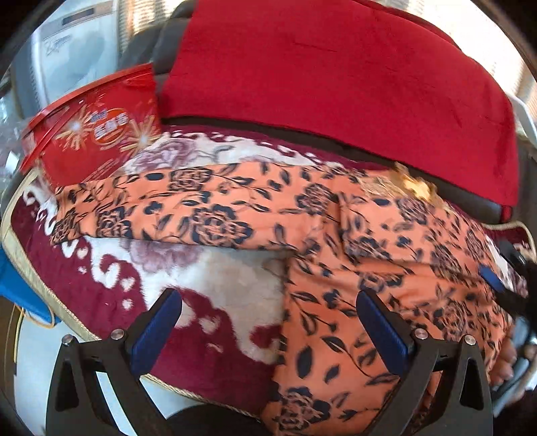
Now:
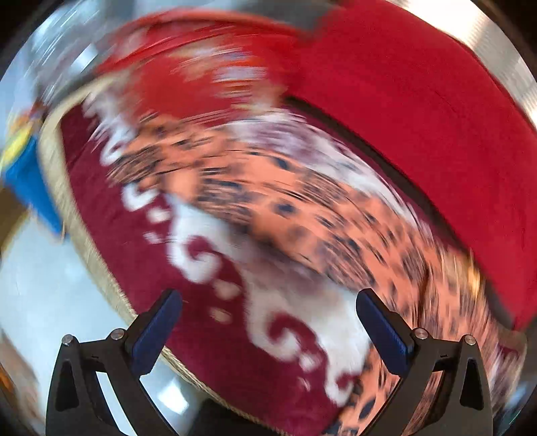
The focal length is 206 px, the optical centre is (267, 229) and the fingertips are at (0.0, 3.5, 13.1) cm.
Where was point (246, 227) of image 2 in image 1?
[130, 233]
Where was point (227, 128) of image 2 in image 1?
[118, 170]
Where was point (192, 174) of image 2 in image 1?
[93, 215]
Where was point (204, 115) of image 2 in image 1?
[98, 169]
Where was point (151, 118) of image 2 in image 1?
[62, 190]
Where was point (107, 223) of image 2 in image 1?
[58, 275]
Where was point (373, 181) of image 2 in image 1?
[255, 149]
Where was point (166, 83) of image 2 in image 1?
[61, 160]
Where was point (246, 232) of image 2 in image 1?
[131, 237]
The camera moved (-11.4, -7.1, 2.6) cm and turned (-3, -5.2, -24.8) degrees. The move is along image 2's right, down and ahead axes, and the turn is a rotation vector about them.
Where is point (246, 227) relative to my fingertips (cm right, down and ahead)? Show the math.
Match in image 1: (130, 233)
Lens distortion: too large to triangulate
Estimated depth ≈ 19.7 cm
Right of the camera = (x - centre x) × depth / focal length = (246 - 267) × 19.7 / 206 = -2.0 cm
Down from the camera = (y - centre y) × depth / focal length = (227 - 229) × 19.7 / 206 = -0.2 cm
From the fingertips = (right, down, depth) - fingertips = (-2.0, -0.2, 19.7) - (0.0, 3.5, 13.1) = (-2.0, -3.7, 6.6) cm
Between the fingers? no
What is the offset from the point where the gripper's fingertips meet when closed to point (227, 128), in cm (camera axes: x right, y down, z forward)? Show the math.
Match in image 1: (118, 170)
Lens distortion: too large to triangulate
Estimated depth ≈ 28.5 cm
Right of the camera ≈ -6.2 cm
Down from the camera ≈ -15.6 cm
From the fingertips = (right, down, depth) - fingertips = (-6.2, -15.6, 28.5) - (0.0, 3.5, 13.1) = (-6.2, -19.1, 15.4) cm
Between the fingers? no
